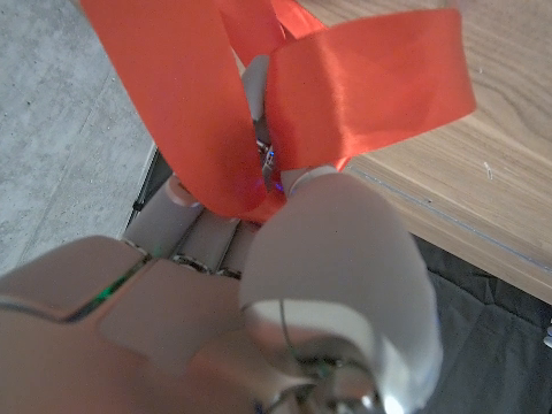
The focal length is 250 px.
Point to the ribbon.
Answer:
(352,92)

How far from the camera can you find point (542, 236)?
366 millimetres

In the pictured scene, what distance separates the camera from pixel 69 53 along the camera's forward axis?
0.428 meters

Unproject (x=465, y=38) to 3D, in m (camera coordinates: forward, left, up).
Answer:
(0.163, -0.120, 0.099)

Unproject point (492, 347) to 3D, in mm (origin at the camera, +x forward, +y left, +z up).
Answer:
(834, -723, -435)

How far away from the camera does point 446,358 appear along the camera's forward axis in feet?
2.772

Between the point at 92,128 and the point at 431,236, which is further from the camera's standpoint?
the point at 431,236

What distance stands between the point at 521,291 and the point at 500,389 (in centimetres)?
31.3

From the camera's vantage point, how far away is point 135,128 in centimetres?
67.9

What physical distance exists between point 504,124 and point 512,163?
0.065 metres

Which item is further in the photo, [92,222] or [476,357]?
[476,357]

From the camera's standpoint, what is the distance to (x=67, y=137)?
1.600ft

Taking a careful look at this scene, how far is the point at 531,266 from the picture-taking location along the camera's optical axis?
0.511 m

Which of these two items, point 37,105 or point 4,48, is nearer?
point 4,48

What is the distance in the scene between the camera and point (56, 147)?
47.7 centimetres

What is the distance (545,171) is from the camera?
23.9cm

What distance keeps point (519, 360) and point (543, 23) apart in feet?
3.661

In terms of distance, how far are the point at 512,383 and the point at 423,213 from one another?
30.88 inches
